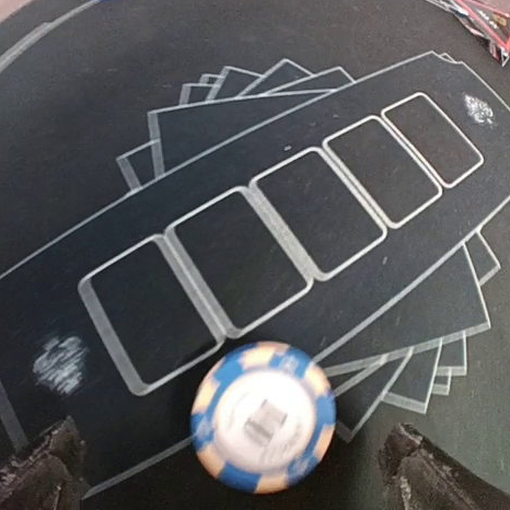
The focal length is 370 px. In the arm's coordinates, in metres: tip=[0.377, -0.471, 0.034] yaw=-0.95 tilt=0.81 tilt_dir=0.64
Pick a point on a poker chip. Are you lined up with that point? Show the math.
Poker chip: pixel (263, 412)
Spot straight below the gripper: (231, 448)
Gap right in the image: about 0.008 m
Gap up in the image: about 0.010 m
Image right, in the arm's axes = (cos(yaw), sin(yaw)) = (cos(-0.95), sin(-0.95)) = (0.582, -0.813)
Image up, in the arm's axes = (-sin(yaw), cos(yaw)) = (0.813, 0.582)
Move = gap right * image right + gap up * image up = 0.008 * (0.582, -0.813) + 0.010 * (0.813, 0.582) = (0.013, -0.001) m
Target = tip + move = (0.377, -0.471) + (0.013, -0.001) = (0.390, -0.472) m
Distance to move = sqrt(0.013^2 + (-0.001)^2) = 0.013 m
Lined up (within 0.02 m)? 0.013 < 0.02, so yes
